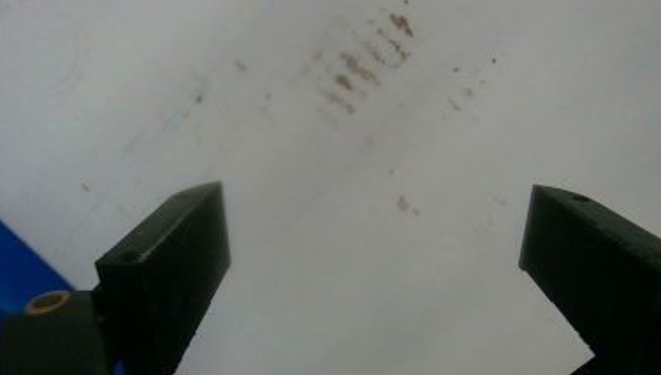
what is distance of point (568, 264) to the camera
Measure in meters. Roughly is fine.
about 0.08 m

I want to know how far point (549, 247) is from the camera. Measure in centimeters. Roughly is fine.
about 9 cm

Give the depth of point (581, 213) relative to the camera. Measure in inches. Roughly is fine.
about 3 in

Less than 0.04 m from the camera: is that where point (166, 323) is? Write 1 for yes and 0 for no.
0

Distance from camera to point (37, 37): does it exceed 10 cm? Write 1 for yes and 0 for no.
1

